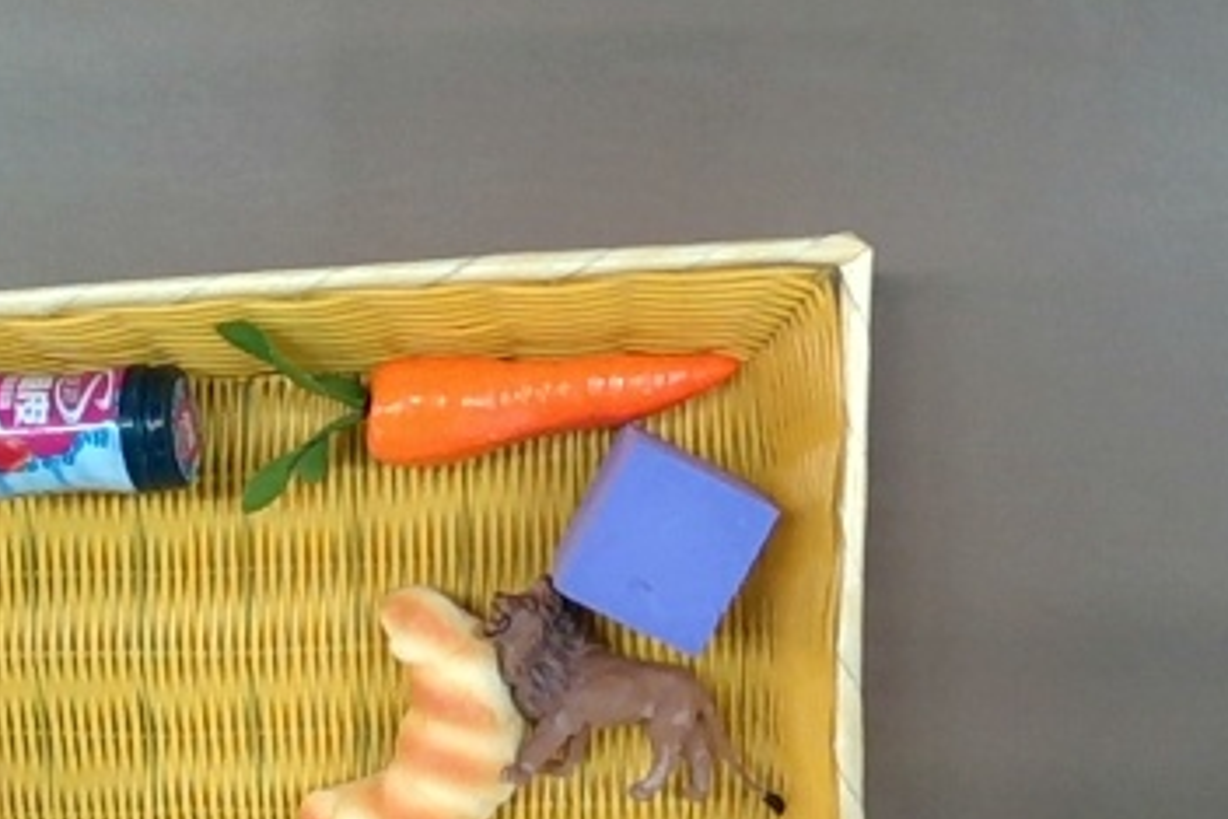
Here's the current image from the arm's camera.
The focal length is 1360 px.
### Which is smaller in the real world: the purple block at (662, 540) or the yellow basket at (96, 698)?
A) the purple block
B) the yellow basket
A

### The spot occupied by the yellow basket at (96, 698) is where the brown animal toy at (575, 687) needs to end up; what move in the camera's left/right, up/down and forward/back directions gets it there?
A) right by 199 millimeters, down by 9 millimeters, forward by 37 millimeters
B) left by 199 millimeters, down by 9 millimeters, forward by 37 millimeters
B

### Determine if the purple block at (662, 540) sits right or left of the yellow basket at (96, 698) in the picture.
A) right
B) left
A

